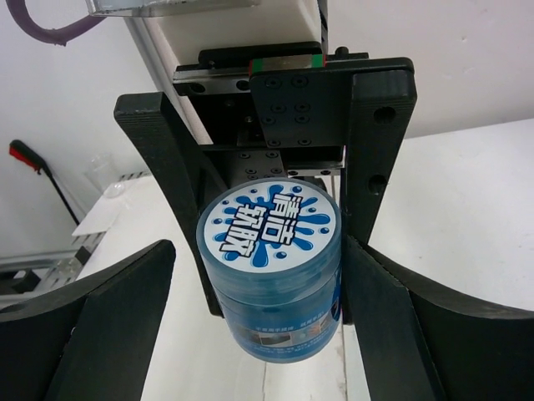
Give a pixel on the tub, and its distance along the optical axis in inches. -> [271, 267], 4.9 in
